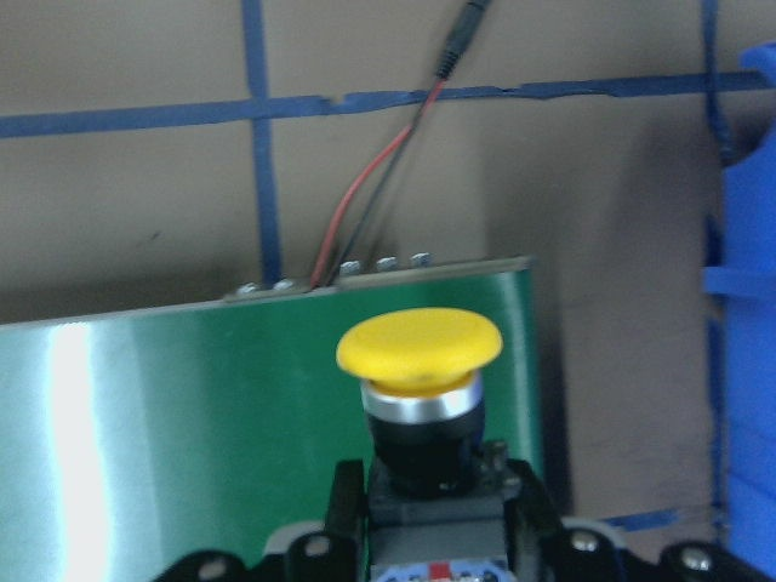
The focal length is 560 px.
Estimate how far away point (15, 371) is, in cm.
21.2
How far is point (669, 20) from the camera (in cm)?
29.3
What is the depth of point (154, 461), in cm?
22.1
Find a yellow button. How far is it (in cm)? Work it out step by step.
Position in the image: (414, 352)
Opposite edges: (337, 352), (498, 352)
Apparent size = 498 - 337 = 161 px
Real size ≈ 4.0 cm
Distance from the camera = focal length × real size / apparent size = 560 × 4.0 / 161 = 13.9 cm
